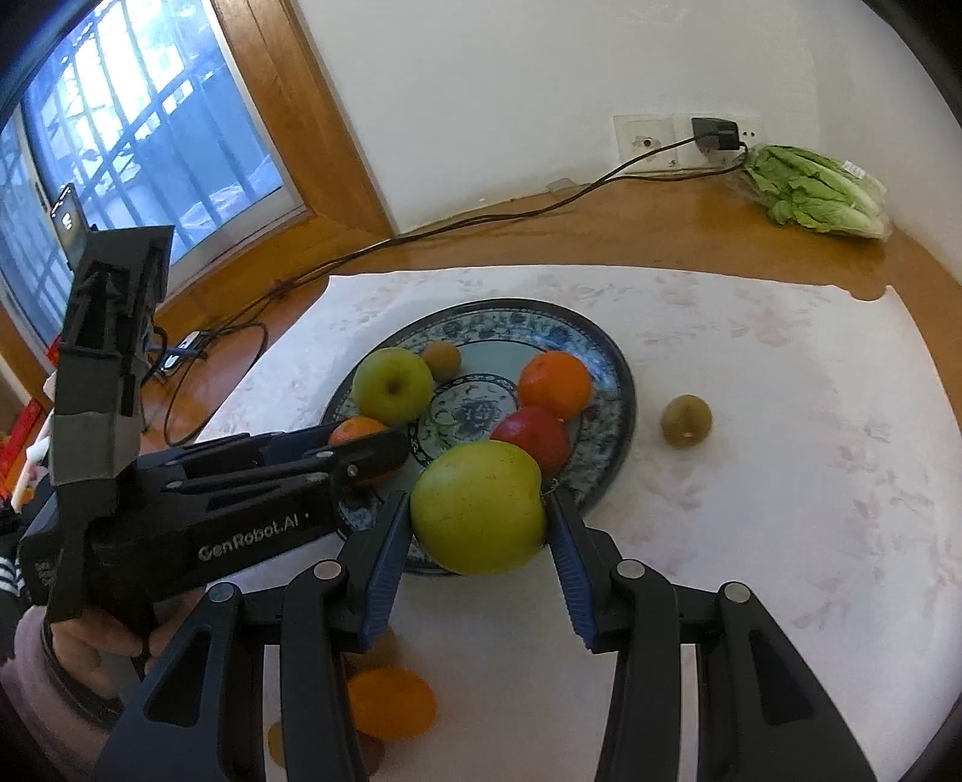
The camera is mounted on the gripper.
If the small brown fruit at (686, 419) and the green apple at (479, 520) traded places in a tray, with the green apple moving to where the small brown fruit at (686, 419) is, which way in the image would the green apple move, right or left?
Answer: Right.
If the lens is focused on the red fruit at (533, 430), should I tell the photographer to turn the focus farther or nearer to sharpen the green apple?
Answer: Nearer.
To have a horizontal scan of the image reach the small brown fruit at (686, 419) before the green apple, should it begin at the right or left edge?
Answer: Right.
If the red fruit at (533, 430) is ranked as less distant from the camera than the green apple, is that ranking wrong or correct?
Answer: Wrong.
